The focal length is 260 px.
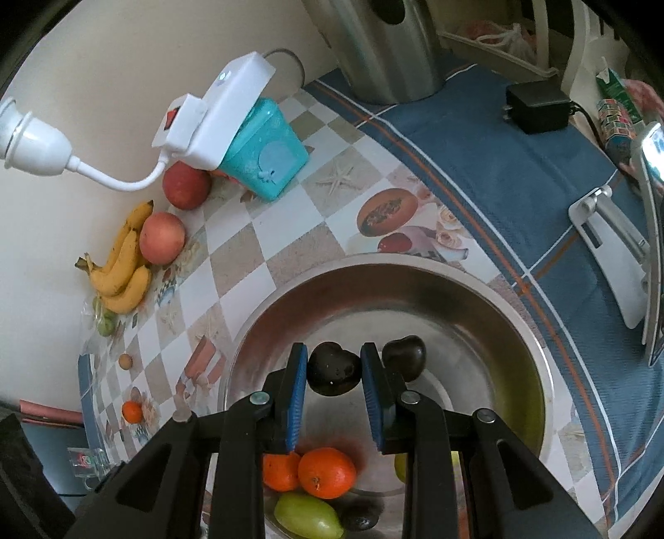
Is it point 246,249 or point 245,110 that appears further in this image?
point 246,249

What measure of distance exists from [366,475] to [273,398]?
129 millimetres

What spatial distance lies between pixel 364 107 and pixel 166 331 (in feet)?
1.224

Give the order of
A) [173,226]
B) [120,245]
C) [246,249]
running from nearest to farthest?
[246,249]
[173,226]
[120,245]

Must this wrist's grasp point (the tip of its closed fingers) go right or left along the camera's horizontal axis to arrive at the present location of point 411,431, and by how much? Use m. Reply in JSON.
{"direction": "right", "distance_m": 0.024}

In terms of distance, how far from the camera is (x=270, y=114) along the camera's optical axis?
182mm

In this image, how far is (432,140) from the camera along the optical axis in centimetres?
19.8

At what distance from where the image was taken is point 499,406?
0.122 m

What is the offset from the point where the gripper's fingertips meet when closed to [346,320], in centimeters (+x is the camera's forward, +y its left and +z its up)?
(5.6, -1.0, 1.1)

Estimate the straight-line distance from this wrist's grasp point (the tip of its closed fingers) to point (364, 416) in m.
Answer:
0.070

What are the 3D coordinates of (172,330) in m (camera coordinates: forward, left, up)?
(0.273, 0.200, -0.057)

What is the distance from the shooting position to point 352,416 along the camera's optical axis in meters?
0.166

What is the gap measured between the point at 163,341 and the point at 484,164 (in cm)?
40.9

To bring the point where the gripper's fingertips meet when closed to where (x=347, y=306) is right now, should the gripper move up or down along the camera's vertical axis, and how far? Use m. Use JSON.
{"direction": "up", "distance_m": 0.021}

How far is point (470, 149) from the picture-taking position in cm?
18.0

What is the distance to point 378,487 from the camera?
141 millimetres

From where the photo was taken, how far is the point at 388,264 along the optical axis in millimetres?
152

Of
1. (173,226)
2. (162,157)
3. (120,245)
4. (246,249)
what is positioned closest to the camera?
(162,157)

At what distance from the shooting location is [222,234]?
0.275m

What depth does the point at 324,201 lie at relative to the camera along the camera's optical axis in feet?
0.741

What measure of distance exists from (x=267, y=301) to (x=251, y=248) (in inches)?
3.51

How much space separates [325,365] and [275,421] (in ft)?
0.148

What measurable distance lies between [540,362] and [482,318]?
46mm

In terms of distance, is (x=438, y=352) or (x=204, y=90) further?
(x=204, y=90)

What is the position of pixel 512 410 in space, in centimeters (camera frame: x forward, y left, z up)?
(11.3, -11.2, -7.7)

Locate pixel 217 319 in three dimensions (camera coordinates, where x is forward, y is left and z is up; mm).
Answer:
(242, 117, -35)

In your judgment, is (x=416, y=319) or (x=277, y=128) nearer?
(x=416, y=319)
